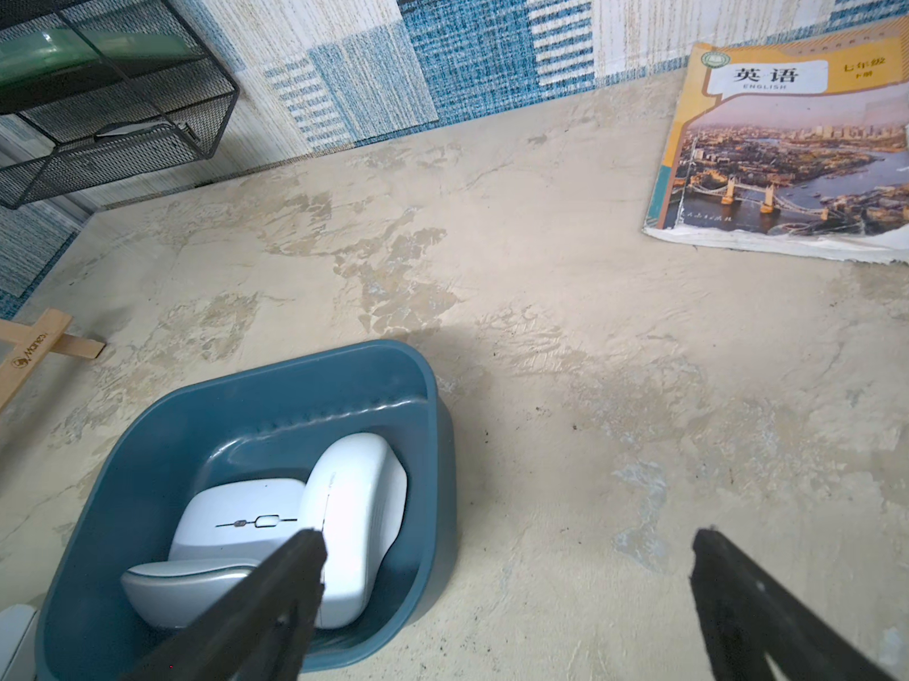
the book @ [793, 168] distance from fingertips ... 36.8 cm
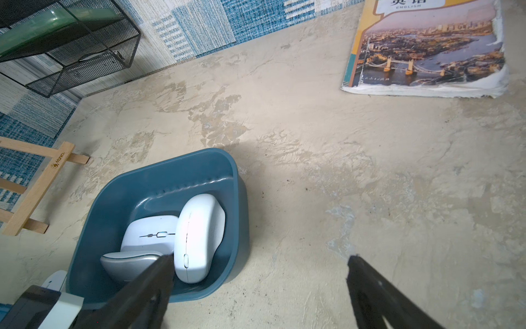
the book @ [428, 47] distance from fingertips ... 38.3 cm
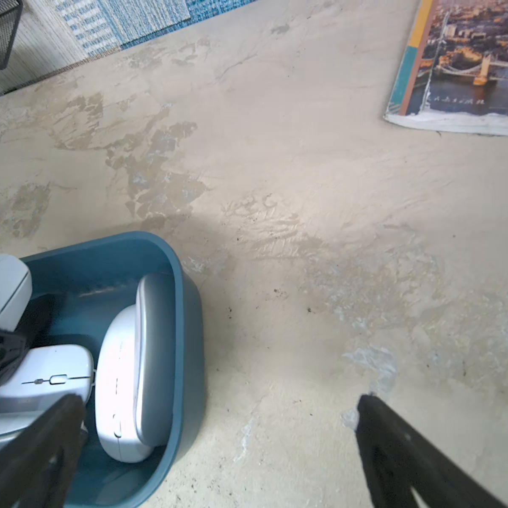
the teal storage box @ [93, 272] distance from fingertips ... 21.4 cm
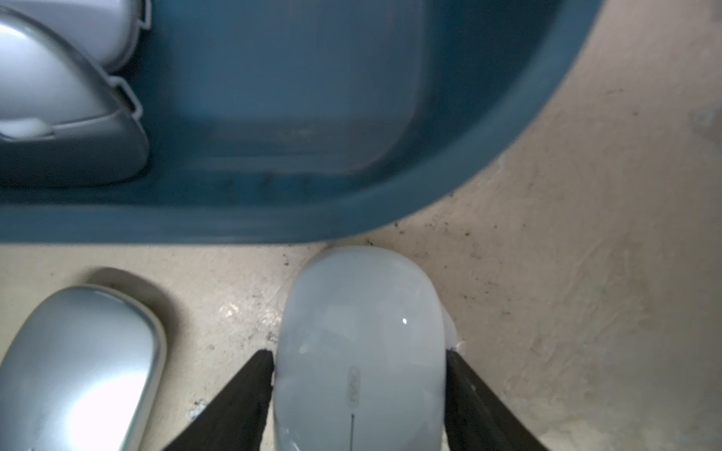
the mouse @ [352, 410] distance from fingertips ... 2.2 cm
